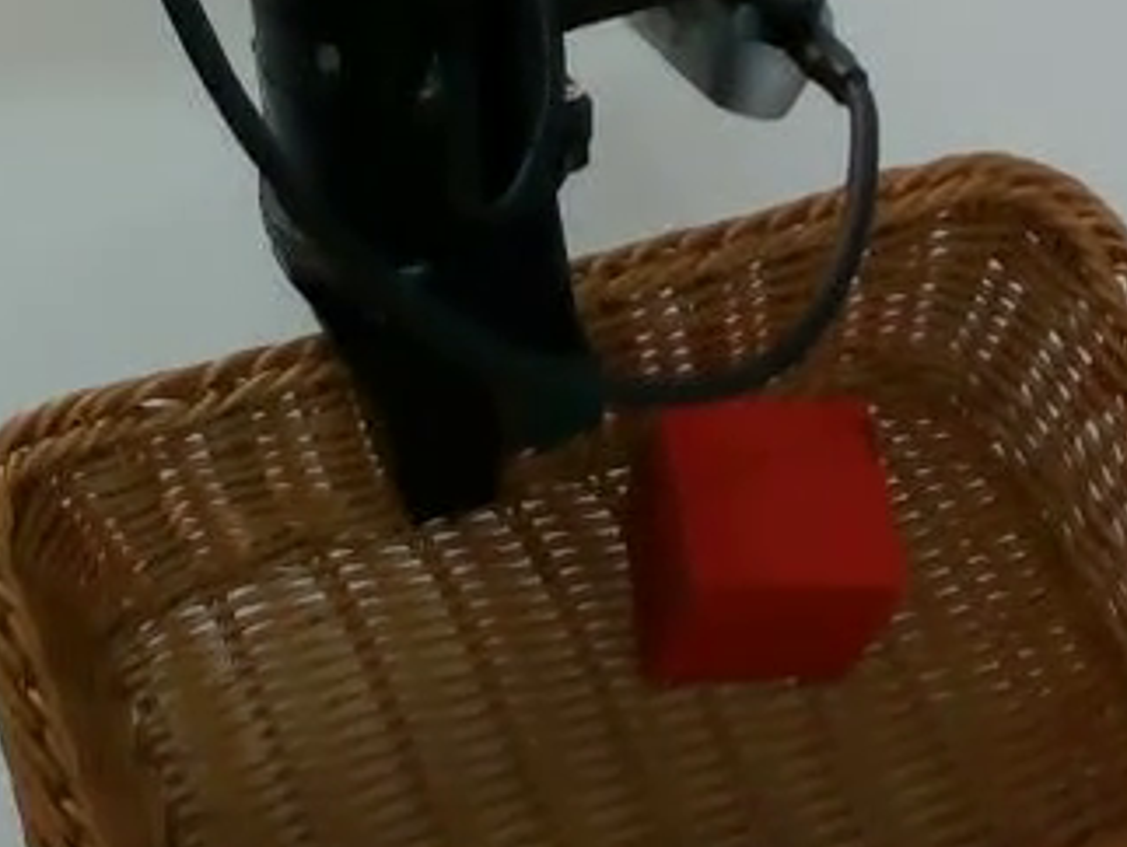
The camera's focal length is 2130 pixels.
Planning a pinch grasp: is the cube seen at <757, 540> narrower than the 4 centimeters finger gap?
1: Yes 2: No
Answer:
2
